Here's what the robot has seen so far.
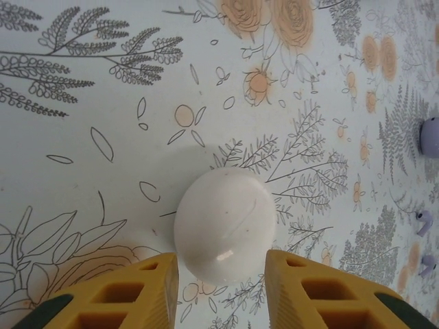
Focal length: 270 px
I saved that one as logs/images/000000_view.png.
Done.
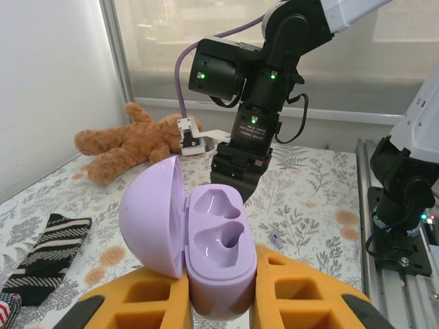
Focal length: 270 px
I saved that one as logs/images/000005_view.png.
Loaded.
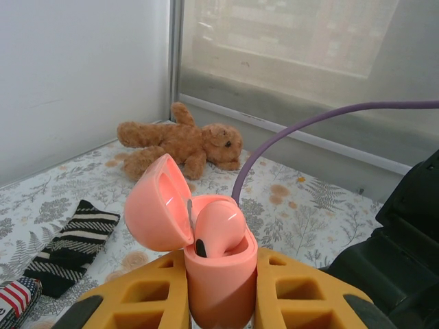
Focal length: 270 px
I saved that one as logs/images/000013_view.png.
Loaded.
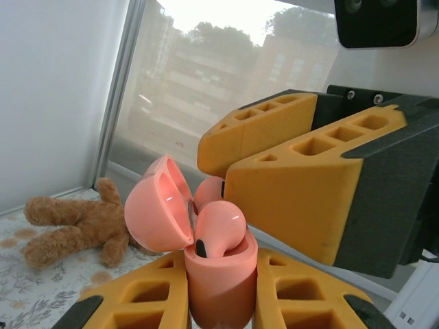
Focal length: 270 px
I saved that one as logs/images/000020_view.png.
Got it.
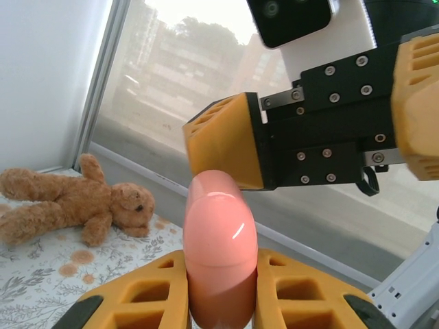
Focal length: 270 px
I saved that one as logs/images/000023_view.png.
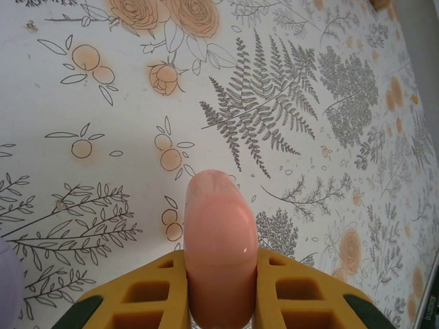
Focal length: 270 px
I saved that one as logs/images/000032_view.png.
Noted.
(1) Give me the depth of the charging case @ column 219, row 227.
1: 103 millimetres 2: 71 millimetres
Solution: 2: 71 millimetres
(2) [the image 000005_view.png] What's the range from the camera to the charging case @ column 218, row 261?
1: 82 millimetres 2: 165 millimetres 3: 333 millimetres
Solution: 1: 82 millimetres
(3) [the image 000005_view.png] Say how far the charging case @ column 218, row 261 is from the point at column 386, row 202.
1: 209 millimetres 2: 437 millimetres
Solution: 2: 437 millimetres
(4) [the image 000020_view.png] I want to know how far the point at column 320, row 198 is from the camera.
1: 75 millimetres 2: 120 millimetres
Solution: 1: 75 millimetres
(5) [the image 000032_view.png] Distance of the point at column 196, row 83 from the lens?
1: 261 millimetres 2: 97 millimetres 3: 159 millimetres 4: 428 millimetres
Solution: 3: 159 millimetres
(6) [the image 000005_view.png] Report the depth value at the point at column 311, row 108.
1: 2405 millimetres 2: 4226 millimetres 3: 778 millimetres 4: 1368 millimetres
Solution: 3: 778 millimetres
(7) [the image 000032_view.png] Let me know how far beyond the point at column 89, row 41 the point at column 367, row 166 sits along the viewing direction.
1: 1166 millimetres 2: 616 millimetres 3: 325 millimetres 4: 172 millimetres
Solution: 4: 172 millimetres
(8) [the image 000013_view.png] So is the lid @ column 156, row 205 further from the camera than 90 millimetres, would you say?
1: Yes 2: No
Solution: 2: No
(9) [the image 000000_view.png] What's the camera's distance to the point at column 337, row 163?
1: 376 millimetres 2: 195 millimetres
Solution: 2: 195 millimetres
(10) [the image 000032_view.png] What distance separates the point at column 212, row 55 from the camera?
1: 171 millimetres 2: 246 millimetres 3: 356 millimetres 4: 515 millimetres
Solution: 1: 171 millimetres
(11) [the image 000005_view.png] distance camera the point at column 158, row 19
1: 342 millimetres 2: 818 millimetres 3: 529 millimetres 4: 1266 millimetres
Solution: 2: 818 millimetres
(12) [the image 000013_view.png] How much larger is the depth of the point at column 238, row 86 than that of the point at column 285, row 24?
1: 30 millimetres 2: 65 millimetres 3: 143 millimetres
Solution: 3: 143 millimetres
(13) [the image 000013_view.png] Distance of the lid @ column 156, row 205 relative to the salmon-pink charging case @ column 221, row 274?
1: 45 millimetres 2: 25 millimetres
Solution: 2: 25 millimetres
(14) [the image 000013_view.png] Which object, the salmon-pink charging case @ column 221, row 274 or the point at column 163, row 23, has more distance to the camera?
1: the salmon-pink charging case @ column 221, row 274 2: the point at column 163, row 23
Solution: 2: the point at column 163, row 23
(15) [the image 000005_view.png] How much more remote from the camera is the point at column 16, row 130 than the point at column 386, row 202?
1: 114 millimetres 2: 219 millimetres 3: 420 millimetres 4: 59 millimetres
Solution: 2: 219 millimetres
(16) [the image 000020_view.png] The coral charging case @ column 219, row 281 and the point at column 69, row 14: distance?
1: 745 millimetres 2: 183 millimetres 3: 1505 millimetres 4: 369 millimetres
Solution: 1: 745 millimetres
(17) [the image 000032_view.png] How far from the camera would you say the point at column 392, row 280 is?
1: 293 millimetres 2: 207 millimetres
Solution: 1: 293 millimetres
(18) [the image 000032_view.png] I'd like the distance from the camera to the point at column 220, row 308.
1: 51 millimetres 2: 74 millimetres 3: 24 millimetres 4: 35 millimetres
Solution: 2: 74 millimetres
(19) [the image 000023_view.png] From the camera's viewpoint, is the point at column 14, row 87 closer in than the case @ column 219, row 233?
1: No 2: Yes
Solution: 1: No
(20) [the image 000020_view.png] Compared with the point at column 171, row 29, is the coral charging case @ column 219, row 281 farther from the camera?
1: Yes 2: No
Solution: 2: No
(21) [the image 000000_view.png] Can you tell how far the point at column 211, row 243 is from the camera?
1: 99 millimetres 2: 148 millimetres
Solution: 1: 99 millimetres
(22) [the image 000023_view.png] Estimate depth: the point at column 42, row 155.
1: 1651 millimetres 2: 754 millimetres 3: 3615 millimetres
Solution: 2: 754 millimetres
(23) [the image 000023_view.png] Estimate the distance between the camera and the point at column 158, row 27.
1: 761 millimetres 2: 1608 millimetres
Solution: 1: 761 millimetres
